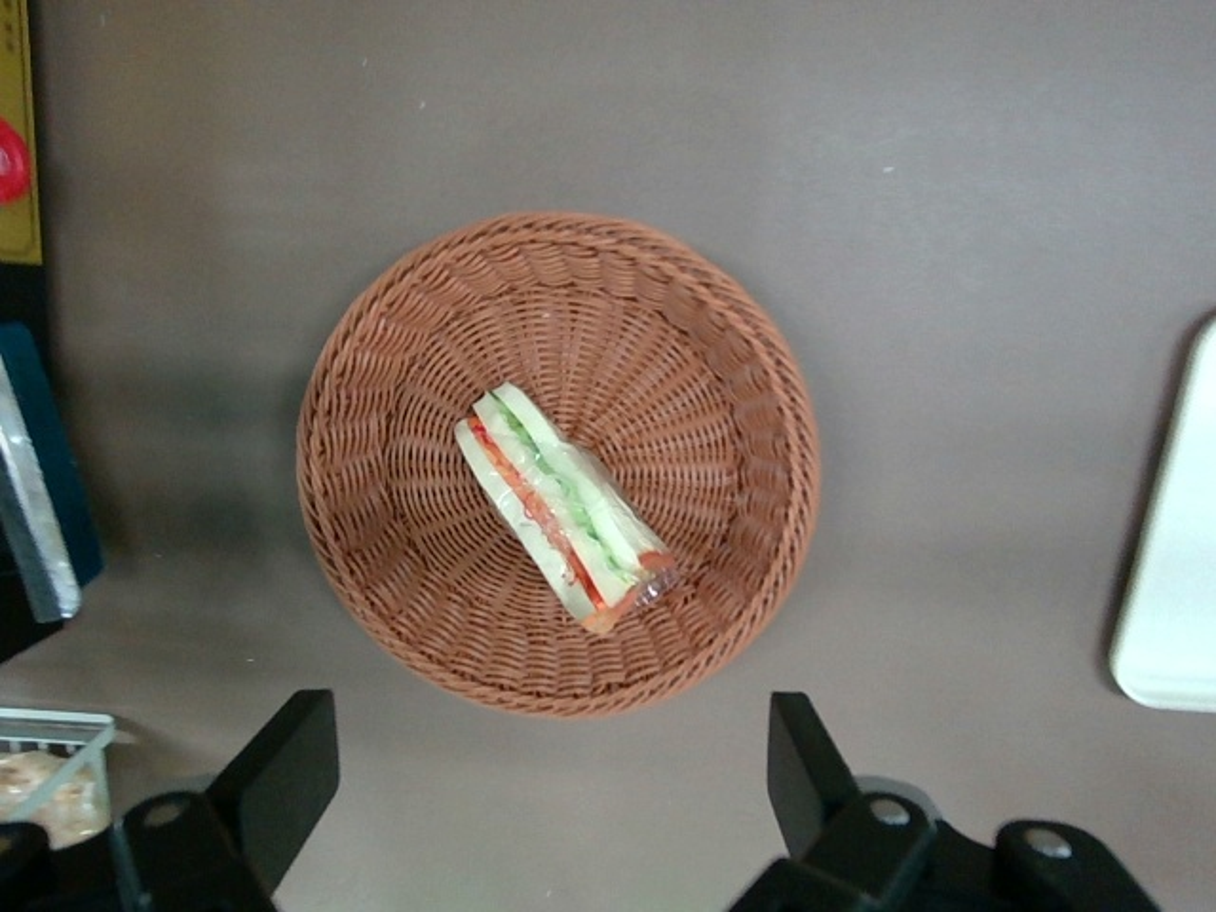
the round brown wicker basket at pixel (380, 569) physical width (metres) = 0.292
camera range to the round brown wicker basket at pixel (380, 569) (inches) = 17.8
